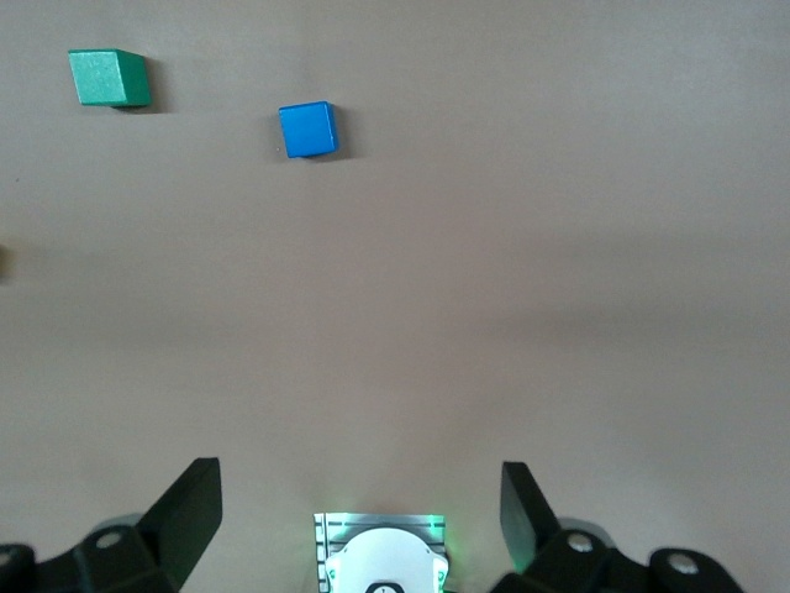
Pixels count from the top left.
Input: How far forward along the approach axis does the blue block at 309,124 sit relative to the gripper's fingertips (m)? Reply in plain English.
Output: For the fingertips to be even with the blue block at 309,124, the arm must advance 0.342 m.
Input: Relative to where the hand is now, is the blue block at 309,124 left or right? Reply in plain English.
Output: To bring the tool in line with the blue block at 309,124, nudge it left.
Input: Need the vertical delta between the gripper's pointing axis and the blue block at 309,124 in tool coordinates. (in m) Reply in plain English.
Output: In the end effector frame, the vertical misalignment between the approach axis and the blue block at 309,124 is 0.197 m up.
